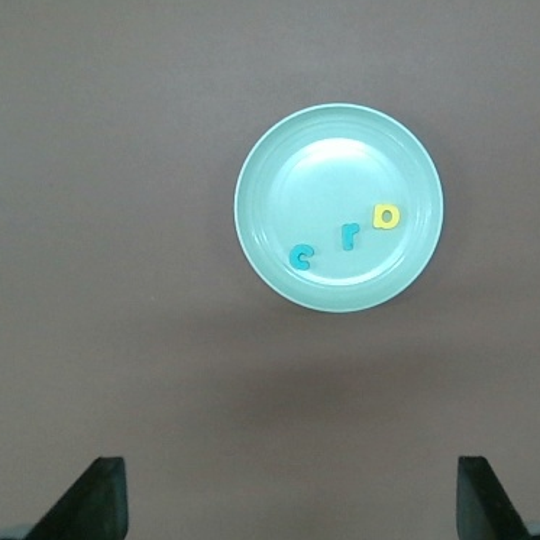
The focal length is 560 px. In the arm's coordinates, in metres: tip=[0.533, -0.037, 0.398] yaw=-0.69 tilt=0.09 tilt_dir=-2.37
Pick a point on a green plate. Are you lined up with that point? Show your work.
Green plate: at (325, 164)
Going straight down, the gripper lands at: (322, 250)
Offset right in the picture ~ 0.004 m
Offset up in the picture ~ 0.084 m
Picture right, in the arm's axes = (cos(yaw), sin(yaw)) = (cos(-0.69), sin(-0.69)) = (0.771, -0.637)
Picture up, in the arm's axes = (-sin(yaw), cos(yaw)) = (0.637, 0.771)
Move = offset right * picture right + offset up * picture up = 0.004 * (0.771, -0.637) + 0.084 * (0.637, 0.771) = (0.057, 0.062) m
New position = tip + move = (0.533, -0.037) + (0.057, 0.062) = (0.590, 0.025) m
Length of the move = sqrt(0.057**2 + 0.062**2) = 0.084 m
Lined up (within 0.02 m)? 0.084 >= 0.02, so no
